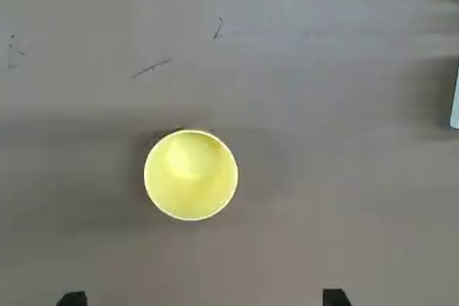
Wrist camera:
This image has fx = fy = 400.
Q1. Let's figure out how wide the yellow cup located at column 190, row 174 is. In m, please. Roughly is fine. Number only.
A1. 0.08

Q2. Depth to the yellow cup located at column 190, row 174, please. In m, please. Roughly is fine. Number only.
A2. 0.38

